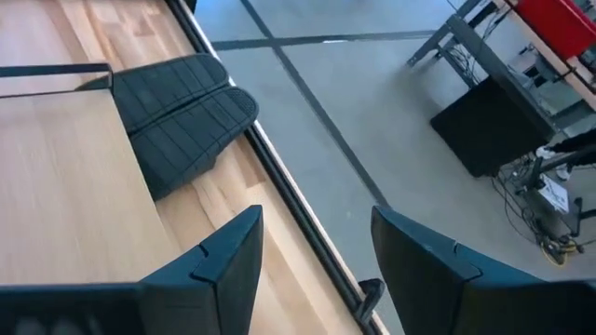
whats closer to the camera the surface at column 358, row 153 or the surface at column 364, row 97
the surface at column 358, row 153
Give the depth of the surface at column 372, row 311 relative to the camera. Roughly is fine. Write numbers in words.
forty-seven centimetres
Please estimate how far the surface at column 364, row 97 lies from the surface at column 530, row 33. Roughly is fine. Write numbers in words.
one hundred twenty-three centimetres
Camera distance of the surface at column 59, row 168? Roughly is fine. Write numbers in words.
twenty-six centimetres
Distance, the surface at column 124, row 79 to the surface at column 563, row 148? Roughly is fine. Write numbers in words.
three hundred fifty-two centimetres
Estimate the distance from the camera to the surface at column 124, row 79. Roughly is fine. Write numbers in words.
forty-three centimetres
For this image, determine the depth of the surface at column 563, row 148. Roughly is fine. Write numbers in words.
two hundred seventy-one centimetres
